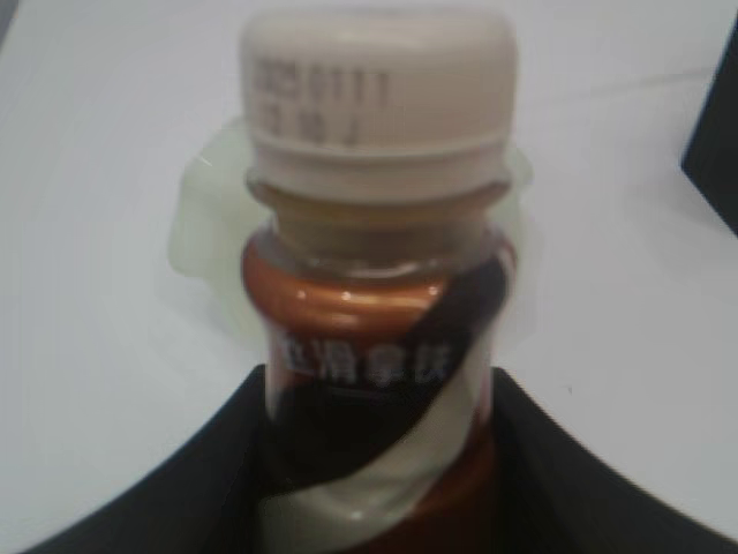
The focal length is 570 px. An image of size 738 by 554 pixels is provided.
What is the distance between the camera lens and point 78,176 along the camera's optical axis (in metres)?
0.48

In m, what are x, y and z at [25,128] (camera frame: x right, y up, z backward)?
(-0.319, 0.120, -0.530)

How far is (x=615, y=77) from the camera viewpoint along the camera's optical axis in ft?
1.63

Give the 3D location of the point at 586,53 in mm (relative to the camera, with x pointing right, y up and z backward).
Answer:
(199, 188, -526)

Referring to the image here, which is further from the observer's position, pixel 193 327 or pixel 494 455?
pixel 193 327

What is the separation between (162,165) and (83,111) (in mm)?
132

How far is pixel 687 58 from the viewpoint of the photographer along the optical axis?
19.96 inches

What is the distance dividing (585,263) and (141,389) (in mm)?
284

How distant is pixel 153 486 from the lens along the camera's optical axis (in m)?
0.08

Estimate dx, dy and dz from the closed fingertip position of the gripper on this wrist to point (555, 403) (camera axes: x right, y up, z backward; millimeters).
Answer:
(97, -46, -185)

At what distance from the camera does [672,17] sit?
0.55 m

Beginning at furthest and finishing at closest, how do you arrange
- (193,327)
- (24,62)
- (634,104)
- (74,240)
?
1. (24,62)
2. (634,104)
3. (74,240)
4. (193,327)

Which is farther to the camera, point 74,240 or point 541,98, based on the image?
point 541,98

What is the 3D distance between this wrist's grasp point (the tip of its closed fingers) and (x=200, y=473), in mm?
49

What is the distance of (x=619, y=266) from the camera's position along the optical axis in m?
0.36

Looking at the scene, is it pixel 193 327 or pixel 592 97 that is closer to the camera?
pixel 193 327

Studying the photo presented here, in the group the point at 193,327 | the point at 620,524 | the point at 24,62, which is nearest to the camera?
the point at 620,524

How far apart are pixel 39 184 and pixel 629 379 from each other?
46.3 cm

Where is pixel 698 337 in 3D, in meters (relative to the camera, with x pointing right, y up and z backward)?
(0.186, -0.045, -0.325)

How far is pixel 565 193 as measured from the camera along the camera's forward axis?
1.349 feet

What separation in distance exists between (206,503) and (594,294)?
32.2 cm

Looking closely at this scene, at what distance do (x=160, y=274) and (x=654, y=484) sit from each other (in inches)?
12.63

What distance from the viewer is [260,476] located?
0.09 m

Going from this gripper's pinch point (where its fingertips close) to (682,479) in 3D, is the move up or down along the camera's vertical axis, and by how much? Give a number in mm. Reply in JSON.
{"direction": "down", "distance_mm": 74}

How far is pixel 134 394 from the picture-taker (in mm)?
332

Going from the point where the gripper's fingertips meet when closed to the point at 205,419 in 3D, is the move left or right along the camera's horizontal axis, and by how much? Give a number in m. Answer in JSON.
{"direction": "left", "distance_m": 0.094}

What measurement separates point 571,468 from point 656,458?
24.1 centimetres
